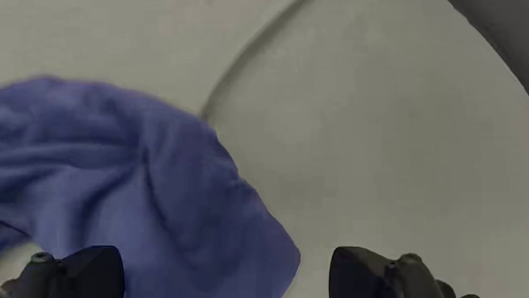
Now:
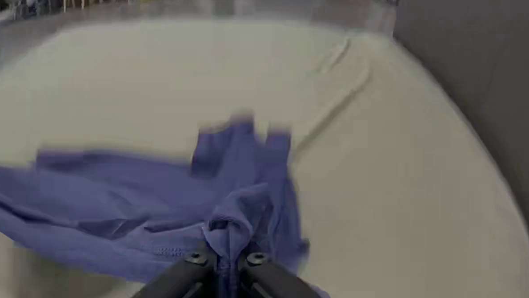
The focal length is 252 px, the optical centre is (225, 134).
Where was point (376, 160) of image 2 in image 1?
[390, 26]
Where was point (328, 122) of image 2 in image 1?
out of view
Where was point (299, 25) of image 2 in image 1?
out of view
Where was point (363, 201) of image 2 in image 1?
[395, 66]
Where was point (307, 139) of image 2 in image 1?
out of view
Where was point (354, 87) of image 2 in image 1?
out of view
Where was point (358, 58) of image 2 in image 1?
out of view
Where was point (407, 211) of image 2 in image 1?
[444, 83]
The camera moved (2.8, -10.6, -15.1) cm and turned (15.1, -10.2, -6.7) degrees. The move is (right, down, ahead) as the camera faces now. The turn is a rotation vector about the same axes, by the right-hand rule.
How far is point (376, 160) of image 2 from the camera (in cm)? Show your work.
Same point in image 1: (390, 26)
Lens distortion: too large to triangulate
Estimated depth ≈ 45.3 cm
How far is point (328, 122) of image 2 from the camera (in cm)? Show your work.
Same point in image 1: out of view, so can't triangulate
Estimated depth ≈ 54.6 cm
